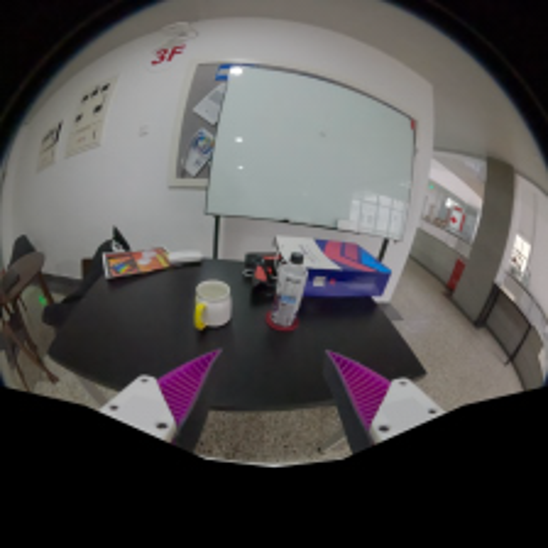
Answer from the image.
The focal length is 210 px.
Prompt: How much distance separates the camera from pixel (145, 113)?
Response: 97.2cm

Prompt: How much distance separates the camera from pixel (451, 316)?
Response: 222.6cm

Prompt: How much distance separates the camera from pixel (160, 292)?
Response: 57.6cm

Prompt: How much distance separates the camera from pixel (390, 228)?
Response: 119.7cm

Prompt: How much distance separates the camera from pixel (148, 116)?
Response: 98.9cm

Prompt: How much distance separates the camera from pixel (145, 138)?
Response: 107.8cm

